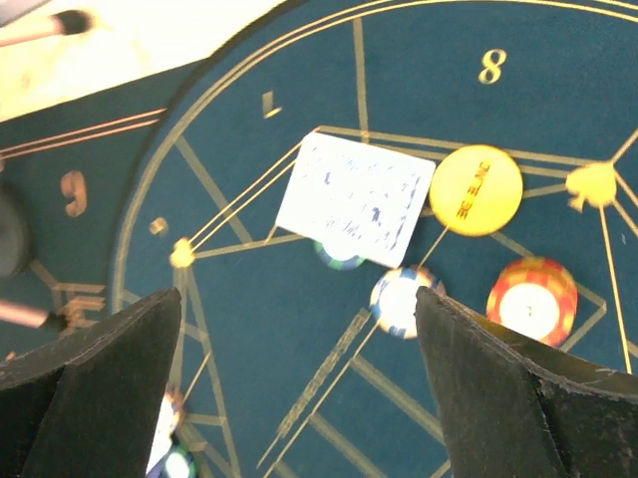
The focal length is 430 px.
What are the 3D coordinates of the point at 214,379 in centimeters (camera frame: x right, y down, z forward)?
(-9.0, 12.1, 36.6)

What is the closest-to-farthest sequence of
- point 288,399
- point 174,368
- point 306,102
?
point 306,102, point 288,399, point 174,368

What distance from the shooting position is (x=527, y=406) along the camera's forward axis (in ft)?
0.253

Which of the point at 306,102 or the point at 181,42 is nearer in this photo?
the point at 306,102

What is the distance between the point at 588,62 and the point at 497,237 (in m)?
0.096

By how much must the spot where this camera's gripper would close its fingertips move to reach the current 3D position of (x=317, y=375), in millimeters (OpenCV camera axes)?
(7, 72, 169)

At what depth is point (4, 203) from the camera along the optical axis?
0.468 meters

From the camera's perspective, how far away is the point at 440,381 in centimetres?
12.3

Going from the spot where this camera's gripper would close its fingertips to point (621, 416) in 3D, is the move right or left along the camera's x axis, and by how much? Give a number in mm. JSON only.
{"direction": "right", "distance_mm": 47}

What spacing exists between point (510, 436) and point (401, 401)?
0.217 m

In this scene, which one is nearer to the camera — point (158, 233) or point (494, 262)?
point (494, 262)

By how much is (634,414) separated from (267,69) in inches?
11.43

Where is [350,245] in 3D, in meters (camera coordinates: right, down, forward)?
(0.020, 0.004, 0.278)

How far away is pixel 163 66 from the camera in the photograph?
0.346 m

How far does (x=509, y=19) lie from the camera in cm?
22.7

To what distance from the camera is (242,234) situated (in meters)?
0.329

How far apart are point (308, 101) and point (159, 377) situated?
0.699 ft

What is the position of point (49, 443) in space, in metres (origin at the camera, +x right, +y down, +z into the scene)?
(-0.045, 0.034, 0.069)

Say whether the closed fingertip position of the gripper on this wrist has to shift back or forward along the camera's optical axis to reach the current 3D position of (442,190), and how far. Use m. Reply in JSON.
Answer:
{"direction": "forward", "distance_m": 0.105}

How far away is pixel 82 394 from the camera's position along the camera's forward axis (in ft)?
0.262

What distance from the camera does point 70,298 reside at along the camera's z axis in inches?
17.97

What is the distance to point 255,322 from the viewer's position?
335 millimetres

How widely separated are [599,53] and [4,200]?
0.552 metres

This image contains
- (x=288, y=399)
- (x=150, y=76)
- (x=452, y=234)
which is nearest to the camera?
(x=452, y=234)

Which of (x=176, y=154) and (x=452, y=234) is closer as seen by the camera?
(x=452, y=234)

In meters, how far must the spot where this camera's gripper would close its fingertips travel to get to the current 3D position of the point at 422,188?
0.142

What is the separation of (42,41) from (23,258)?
23.4 cm
